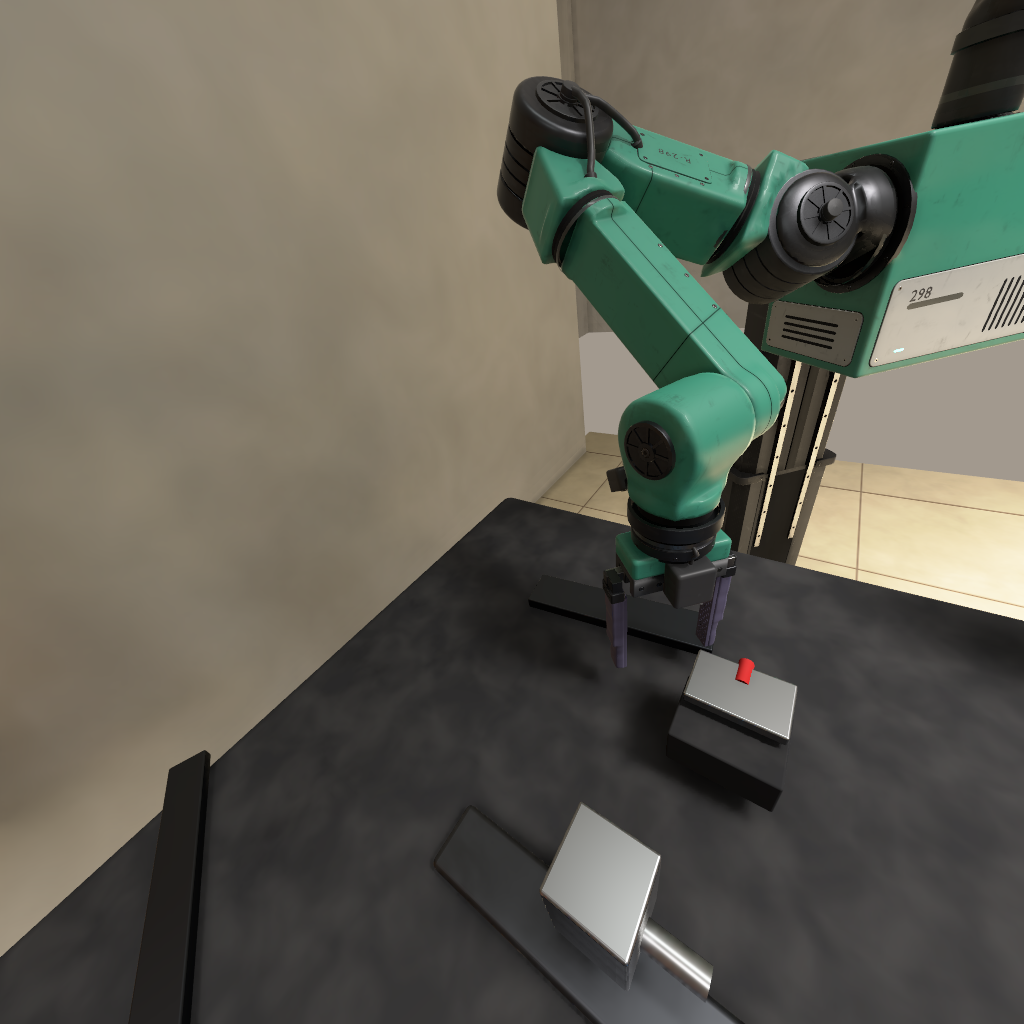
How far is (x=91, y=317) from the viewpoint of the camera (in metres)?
0.806

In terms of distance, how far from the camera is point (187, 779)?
410mm

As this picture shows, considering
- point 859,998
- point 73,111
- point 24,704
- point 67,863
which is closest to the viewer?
point 859,998

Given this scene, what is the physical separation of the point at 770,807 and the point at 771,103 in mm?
5489

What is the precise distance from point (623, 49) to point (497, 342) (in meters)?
4.461

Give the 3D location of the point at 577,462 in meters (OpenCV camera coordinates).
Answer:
(0.434, -0.328, 2.690)

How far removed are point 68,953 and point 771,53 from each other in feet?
19.242

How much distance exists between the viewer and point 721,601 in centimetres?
37.2

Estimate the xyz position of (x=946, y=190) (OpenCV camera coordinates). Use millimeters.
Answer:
(390, -289, 364)

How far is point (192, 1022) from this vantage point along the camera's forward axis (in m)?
0.280

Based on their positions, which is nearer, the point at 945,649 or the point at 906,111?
the point at 945,649

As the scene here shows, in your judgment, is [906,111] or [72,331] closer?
[72,331]

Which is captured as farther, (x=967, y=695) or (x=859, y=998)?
(x=967, y=695)

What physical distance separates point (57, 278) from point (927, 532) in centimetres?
281.8

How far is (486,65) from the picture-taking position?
1441 mm

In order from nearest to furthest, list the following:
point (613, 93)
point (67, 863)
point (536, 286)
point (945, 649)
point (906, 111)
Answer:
point (945, 649), point (67, 863), point (536, 286), point (906, 111), point (613, 93)

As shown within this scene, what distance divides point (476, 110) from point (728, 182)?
1597 millimetres

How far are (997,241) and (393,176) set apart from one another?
4.668 feet

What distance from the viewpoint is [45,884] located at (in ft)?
3.071

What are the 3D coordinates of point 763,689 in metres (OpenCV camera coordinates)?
(0.203, 0.144, 0.328)

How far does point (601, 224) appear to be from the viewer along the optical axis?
310 mm

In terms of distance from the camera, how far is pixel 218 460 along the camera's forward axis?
1034mm

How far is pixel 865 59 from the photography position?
3204 millimetres
